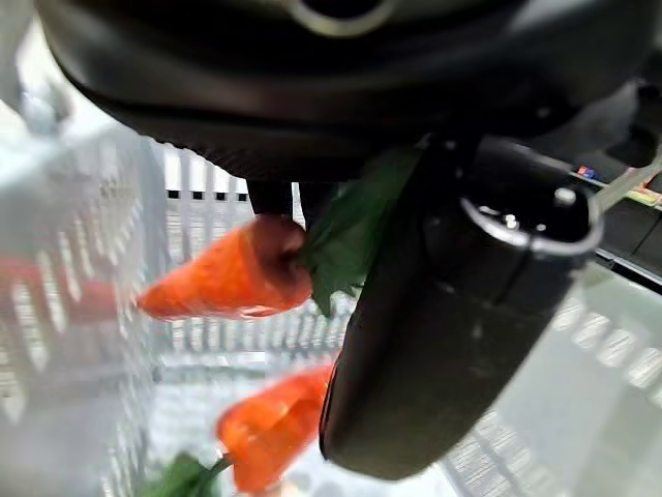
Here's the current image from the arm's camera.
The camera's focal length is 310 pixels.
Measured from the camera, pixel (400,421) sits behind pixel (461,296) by 2.5 cm.
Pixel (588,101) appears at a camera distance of 6.4 cm.
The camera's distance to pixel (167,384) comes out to 26.2 cm.
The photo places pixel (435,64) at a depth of 5.6 cm.
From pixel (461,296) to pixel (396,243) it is 1.8 cm.
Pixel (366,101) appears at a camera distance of 6.1 cm.
